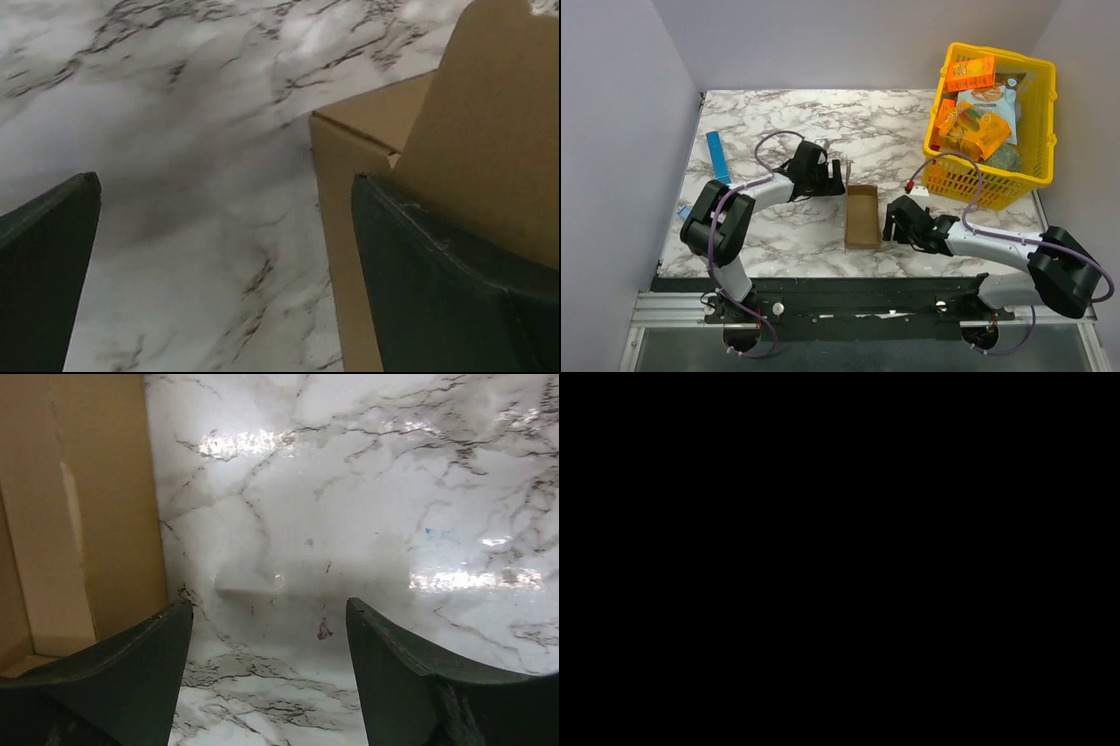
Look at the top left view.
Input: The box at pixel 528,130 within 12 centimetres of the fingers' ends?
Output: yep
